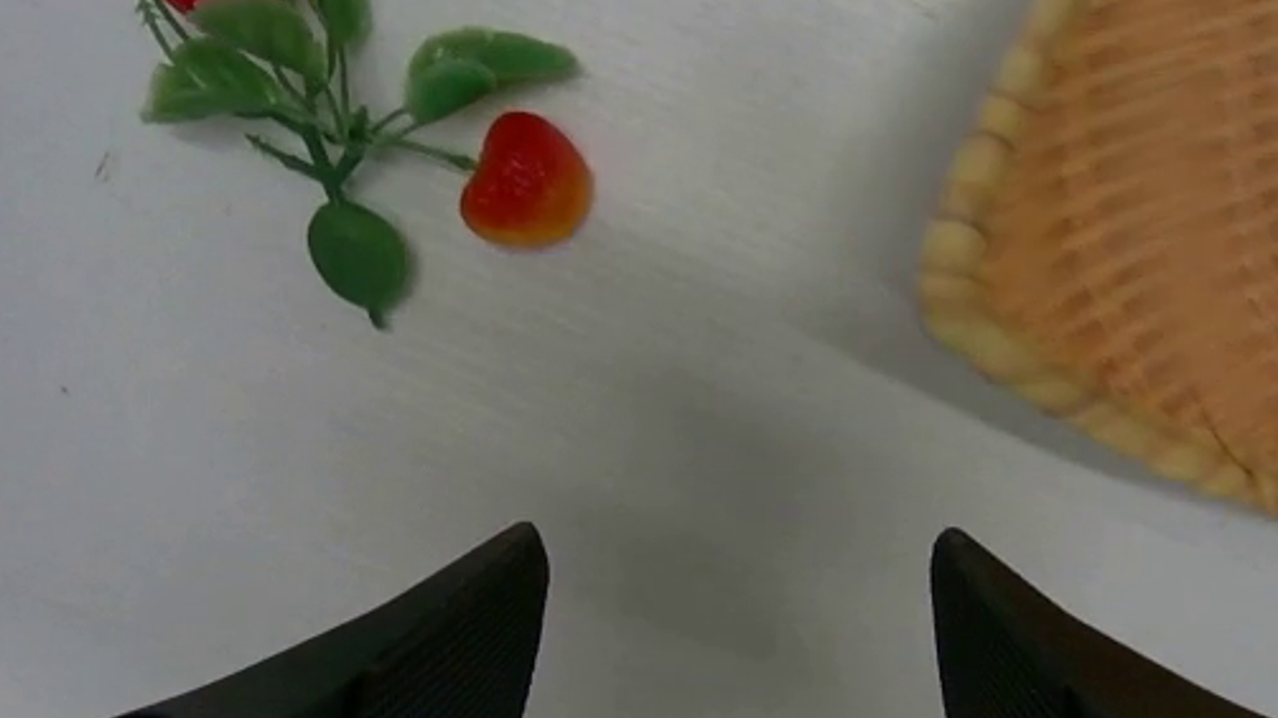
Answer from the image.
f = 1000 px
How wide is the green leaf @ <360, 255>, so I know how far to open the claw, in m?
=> Around 0.022 m
